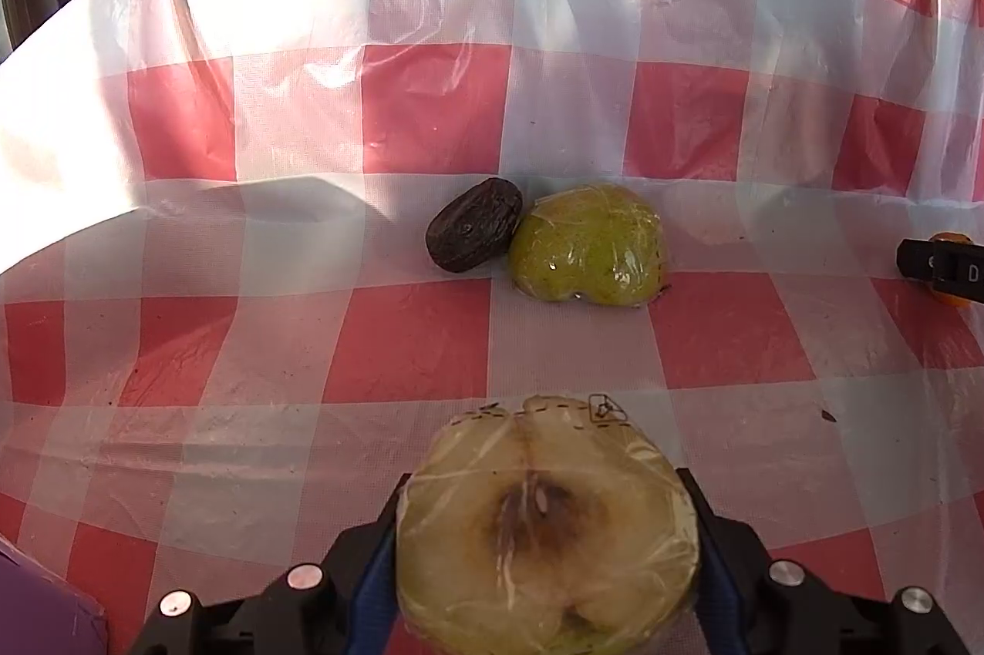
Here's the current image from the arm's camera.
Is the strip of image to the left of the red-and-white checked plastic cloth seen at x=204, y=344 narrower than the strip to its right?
Yes
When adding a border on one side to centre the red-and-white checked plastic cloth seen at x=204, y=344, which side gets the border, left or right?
Left
